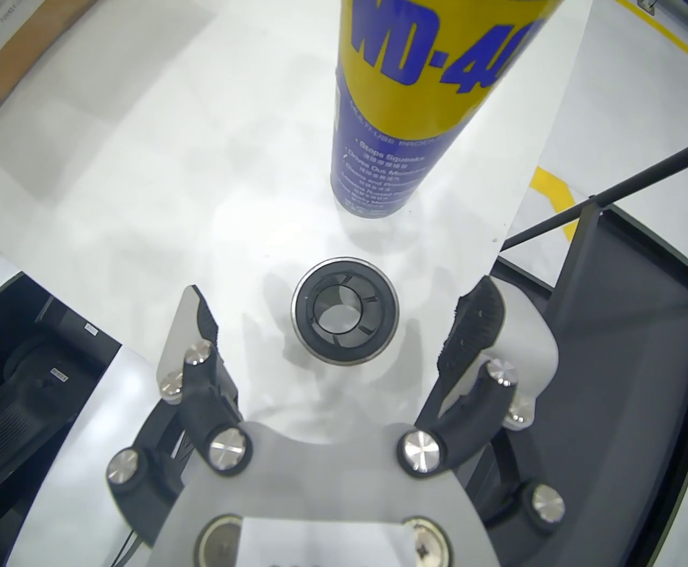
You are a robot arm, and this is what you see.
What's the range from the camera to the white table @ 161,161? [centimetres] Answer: 20.5 centimetres
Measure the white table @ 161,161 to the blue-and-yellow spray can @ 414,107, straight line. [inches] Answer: 8.1 inches
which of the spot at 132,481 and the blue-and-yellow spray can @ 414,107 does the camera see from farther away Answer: The blue-and-yellow spray can @ 414,107
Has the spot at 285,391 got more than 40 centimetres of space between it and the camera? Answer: No
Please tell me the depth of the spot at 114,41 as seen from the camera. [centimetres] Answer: 22.0 centimetres
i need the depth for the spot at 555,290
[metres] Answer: 0.404 metres
